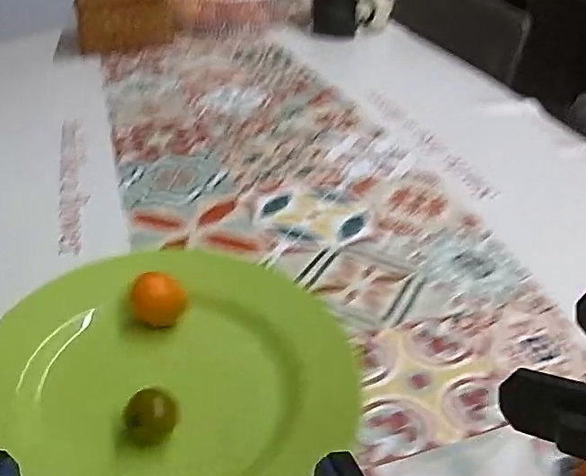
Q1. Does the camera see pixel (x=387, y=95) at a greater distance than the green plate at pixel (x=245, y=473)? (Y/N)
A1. Y

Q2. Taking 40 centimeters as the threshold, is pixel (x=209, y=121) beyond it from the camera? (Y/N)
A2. Y

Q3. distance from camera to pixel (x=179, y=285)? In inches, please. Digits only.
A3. 12.8

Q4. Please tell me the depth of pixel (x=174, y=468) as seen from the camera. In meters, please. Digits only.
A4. 0.246

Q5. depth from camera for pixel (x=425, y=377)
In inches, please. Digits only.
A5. 12.4

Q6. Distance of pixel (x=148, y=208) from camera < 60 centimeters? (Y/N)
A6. Y

